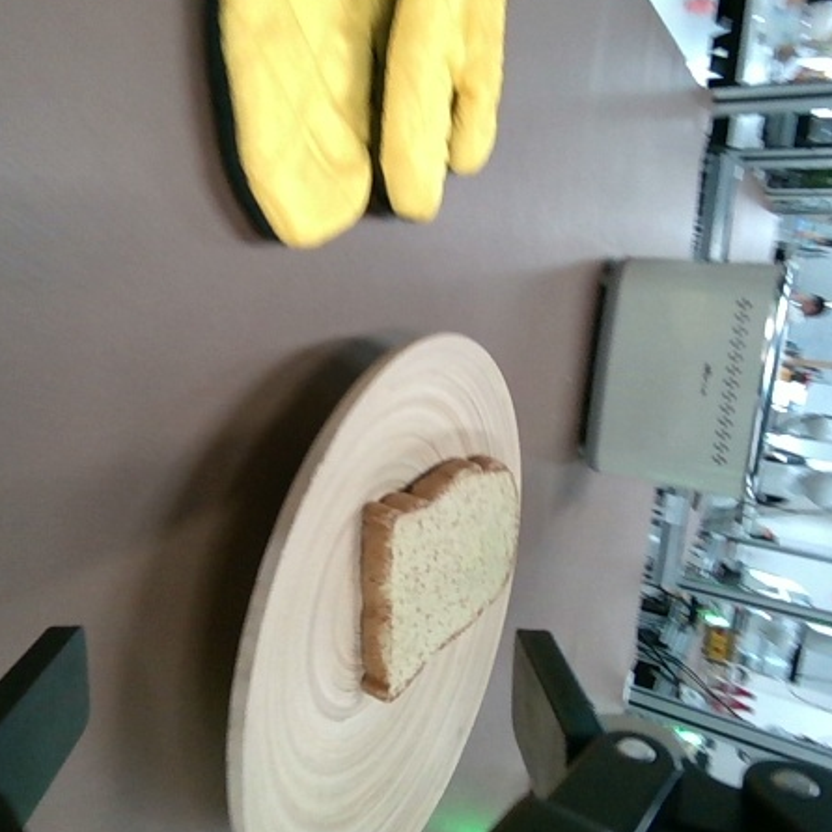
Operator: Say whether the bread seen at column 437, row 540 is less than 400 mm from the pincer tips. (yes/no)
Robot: yes
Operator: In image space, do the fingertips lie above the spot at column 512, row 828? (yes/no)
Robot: yes
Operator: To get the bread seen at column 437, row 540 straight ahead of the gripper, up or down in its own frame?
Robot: down
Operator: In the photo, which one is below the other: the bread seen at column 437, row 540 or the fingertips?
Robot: the fingertips
